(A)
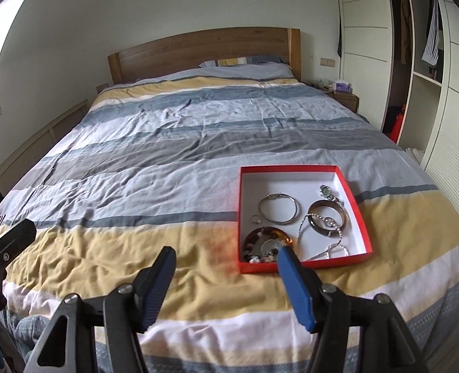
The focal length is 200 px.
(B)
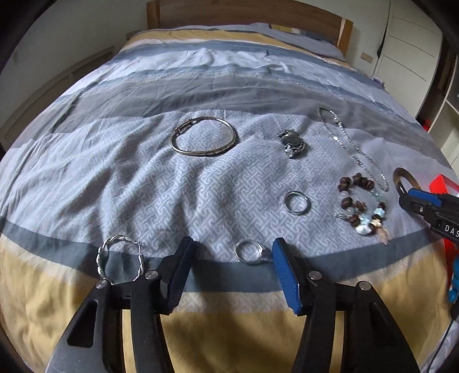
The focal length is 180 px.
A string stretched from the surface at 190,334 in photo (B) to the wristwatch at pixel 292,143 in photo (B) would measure 0.193 meters.
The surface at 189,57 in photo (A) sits 1.532 meters from the camera.
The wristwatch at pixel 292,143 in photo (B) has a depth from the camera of 0.179 meters.
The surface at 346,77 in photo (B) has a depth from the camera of 0.527 meters.
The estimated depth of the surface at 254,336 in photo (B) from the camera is 0.078 meters.
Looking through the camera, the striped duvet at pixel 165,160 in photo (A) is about 0.514 meters away.
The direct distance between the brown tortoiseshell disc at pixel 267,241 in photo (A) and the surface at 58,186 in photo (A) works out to 0.655 meters.
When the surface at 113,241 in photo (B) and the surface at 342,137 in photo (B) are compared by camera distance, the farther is the surface at 342,137 in photo (B).
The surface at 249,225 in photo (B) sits 0.123 meters from the camera.
